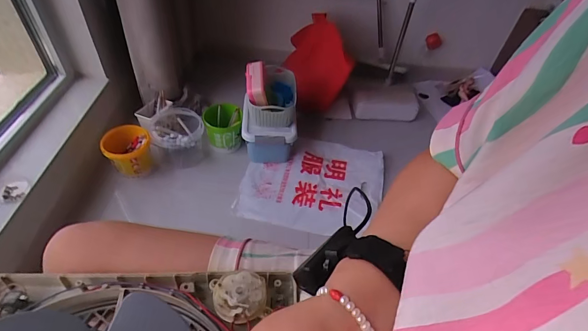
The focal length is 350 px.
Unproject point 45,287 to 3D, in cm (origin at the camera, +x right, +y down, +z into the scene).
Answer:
(-27.3, 13.4, 38.1)

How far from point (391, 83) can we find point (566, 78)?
1.320m

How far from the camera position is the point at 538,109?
8.01 inches

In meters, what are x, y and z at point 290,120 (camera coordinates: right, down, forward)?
(-0.011, -0.147, 1.125)

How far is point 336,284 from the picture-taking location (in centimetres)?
25.2

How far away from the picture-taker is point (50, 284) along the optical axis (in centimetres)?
38.3

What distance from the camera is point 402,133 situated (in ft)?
4.852

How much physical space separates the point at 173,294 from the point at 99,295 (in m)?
0.078

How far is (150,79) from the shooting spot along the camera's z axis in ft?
3.984

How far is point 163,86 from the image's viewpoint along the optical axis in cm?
122.8

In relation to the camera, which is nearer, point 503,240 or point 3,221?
point 503,240

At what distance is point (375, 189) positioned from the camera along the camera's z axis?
1160 millimetres

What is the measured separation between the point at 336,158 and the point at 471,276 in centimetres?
105.5

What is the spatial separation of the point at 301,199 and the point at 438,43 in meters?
1.056

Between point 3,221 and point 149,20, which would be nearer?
point 3,221

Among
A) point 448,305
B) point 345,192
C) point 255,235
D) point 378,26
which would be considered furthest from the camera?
point 378,26

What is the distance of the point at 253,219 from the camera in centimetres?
105.7

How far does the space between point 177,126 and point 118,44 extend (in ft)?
1.026

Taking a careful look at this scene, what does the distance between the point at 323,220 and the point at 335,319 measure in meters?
0.848

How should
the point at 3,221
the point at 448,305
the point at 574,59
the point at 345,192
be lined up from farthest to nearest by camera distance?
the point at 345,192 > the point at 3,221 > the point at 448,305 > the point at 574,59

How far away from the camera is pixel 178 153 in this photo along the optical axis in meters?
1.158

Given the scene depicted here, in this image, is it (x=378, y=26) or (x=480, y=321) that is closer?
(x=480, y=321)

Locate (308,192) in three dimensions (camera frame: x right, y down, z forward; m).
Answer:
(0.049, 0.089, 1.146)
